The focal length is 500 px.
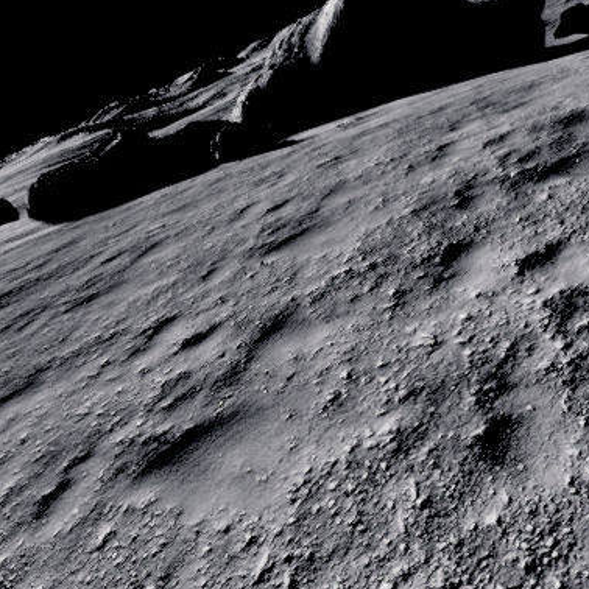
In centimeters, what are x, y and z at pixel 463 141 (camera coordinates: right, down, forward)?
(305, -275, 877)

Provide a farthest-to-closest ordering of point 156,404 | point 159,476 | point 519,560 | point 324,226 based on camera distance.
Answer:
1. point 324,226
2. point 156,404
3. point 159,476
4. point 519,560

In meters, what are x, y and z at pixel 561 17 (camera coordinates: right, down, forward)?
(9.87, -10.18, 17.84)

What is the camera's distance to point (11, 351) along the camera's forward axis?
8.93 meters

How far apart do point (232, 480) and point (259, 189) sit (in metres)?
8.60

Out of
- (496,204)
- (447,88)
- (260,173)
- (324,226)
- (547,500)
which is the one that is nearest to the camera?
(547,500)

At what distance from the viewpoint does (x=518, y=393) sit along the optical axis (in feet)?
11.4

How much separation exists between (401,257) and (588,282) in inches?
88.2

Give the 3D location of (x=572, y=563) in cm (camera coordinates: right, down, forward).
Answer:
(144, 139, 243)

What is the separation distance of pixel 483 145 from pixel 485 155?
1.57 ft

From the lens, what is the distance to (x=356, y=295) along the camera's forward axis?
223 inches

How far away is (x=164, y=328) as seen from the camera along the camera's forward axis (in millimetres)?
7156

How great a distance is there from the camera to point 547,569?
8.07 feet

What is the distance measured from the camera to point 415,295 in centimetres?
518

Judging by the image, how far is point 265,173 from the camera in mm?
12817

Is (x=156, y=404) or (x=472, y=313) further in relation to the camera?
(x=156, y=404)

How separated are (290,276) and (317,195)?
3042 millimetres

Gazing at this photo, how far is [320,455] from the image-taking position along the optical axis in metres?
3.83

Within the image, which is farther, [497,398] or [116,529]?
[116,529]

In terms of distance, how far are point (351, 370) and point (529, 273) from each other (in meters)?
1.96

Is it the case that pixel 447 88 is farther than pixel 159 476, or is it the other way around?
pixel 447 88

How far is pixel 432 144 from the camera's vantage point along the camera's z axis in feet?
31.1

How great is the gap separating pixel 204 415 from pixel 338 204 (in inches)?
187
